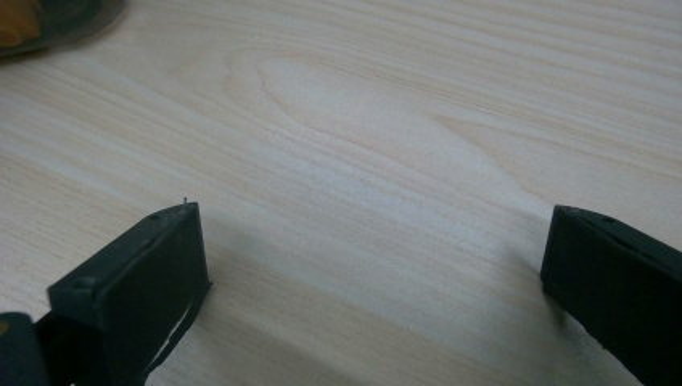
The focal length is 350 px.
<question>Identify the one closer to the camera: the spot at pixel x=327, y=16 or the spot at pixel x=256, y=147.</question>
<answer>the spot at pixel x=256, y=147</answer>
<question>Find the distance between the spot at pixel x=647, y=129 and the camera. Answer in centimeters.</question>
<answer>12.0 cm</answer>
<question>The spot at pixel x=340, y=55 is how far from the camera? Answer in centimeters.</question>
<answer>13.7 cm</answer>
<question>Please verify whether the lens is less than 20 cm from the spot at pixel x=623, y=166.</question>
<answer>yes</answer>
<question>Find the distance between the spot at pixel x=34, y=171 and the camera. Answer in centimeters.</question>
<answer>11.3 cm</answer>
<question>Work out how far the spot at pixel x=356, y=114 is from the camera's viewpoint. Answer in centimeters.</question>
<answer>12.3 cm</answer>
